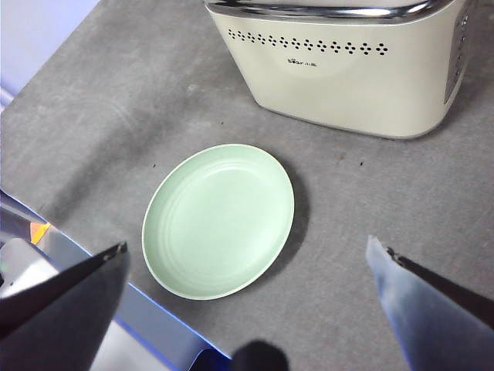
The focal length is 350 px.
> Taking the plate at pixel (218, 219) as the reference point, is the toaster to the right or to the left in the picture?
right
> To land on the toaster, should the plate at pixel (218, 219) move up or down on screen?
up
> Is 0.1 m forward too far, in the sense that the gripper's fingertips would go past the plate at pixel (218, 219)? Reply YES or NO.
NO
